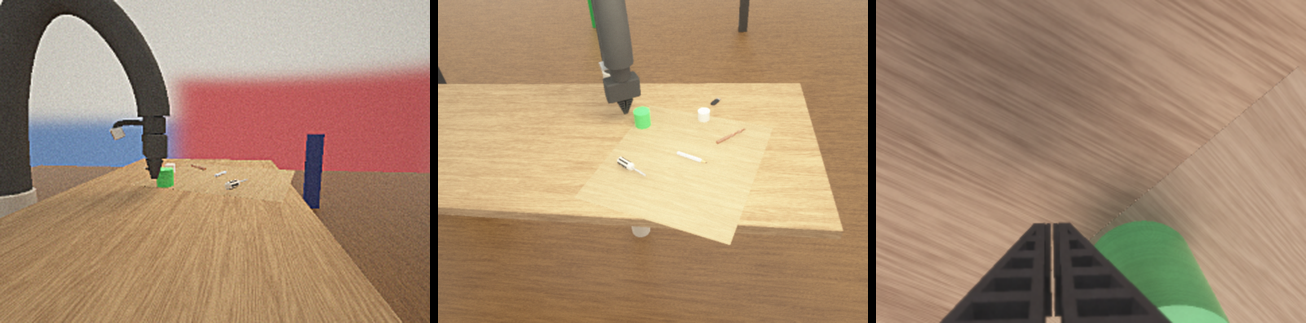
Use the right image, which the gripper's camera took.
**which one is more distant the surface at (x=1242, y=198) or the cylinder near (x=1169, y=280)**
surface at (x=1242, y=198)

**Is the surface at (x=1272, y=292) set back farther from the camera than the surface at (x=963, y=100)?**
Yes.

**Length of the straight line joining the cylinder near (x=1169, y=280) and the surface at (x=1152, y=260) in cm? Leave out the unit.**
1.1

**Compute the norm of the vector from the surface at (x=1101, y=149) to the surface at (x=963, y=100). Report lengths in cm. Leave out the unit.**
5.6

